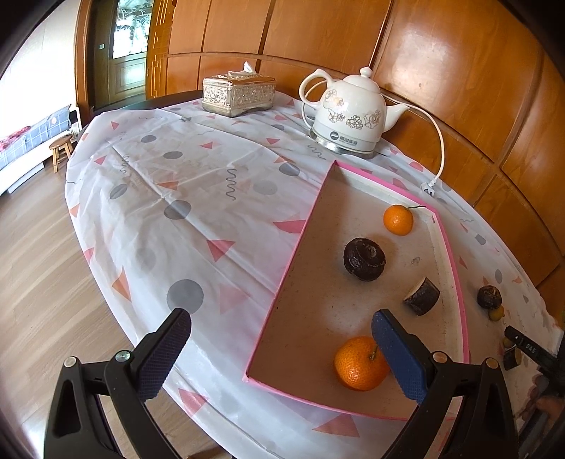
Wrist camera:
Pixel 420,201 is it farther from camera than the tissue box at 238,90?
No.
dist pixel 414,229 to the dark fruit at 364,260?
16 centimetres.
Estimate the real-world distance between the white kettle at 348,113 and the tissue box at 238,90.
25 centimetres.
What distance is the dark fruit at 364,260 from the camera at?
18 centimetres.
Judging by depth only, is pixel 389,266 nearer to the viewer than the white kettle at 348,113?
Yes.
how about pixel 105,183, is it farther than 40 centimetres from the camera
No.
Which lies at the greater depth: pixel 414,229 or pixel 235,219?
Pixel 414,229.
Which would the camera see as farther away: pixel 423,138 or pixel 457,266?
Pixel 423,138.
